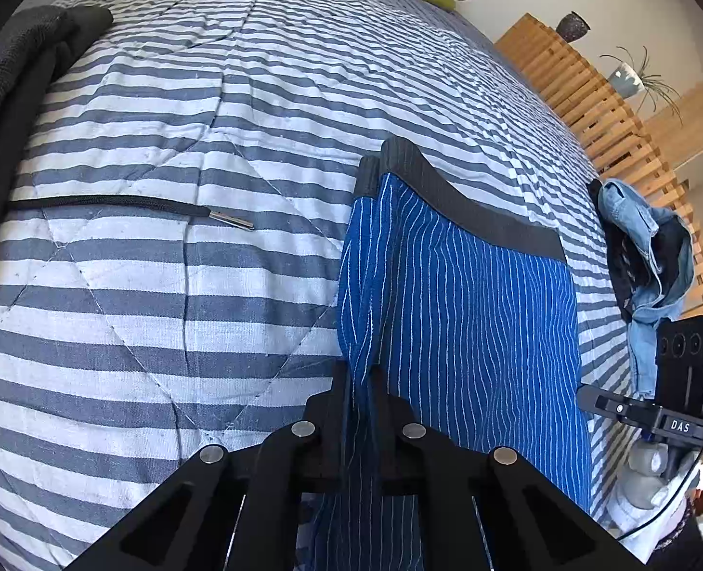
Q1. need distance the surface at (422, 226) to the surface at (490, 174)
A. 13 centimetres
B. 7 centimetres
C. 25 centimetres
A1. A.

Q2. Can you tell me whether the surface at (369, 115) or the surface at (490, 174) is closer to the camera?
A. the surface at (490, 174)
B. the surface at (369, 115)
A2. B.

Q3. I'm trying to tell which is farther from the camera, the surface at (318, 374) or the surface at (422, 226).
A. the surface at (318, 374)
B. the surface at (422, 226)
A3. B.

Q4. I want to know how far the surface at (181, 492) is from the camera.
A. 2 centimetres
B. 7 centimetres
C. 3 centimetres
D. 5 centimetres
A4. D.

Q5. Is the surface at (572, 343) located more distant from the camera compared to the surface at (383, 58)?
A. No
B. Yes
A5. A.

